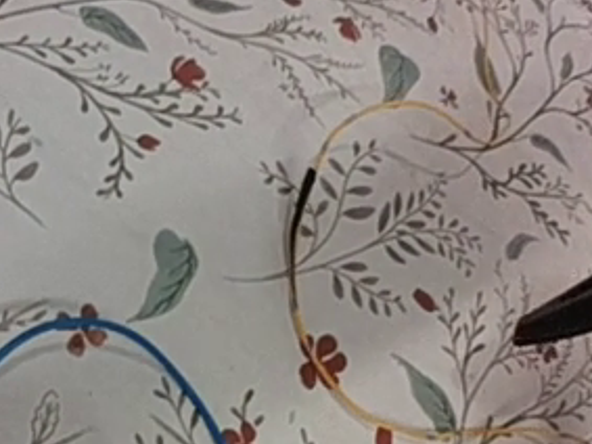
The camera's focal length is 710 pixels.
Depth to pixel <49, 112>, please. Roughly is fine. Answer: About 180 mm
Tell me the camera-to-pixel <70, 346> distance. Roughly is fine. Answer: About 158 mm
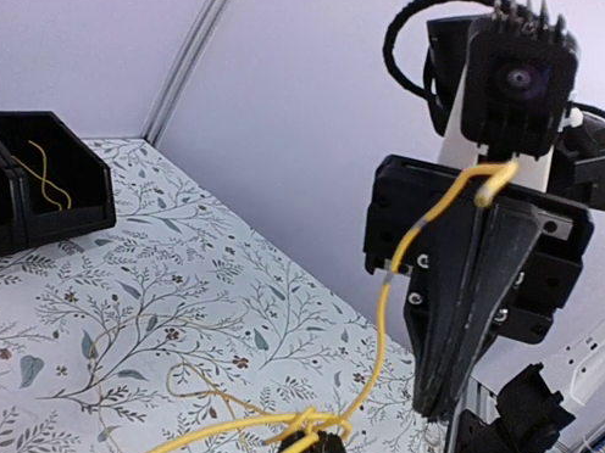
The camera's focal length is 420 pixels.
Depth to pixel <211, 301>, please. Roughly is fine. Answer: About 465 mm
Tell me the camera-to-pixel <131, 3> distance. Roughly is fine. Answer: About 553 mm
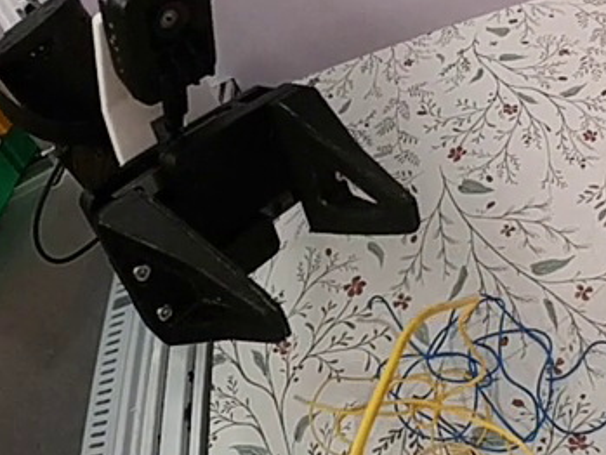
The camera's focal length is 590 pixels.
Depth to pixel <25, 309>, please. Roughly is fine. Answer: About 663 mm
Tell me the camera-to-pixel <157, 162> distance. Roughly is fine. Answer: About 235 mm
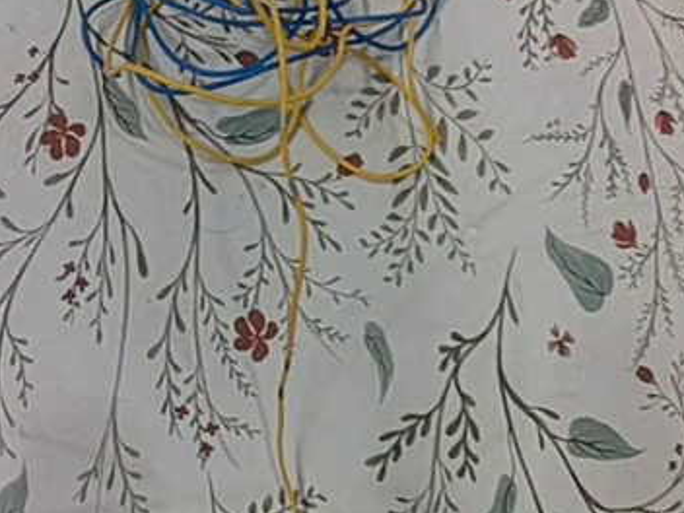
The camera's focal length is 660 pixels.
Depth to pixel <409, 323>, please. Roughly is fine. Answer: About 208 mm
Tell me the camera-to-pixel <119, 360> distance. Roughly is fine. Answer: About 189 mm
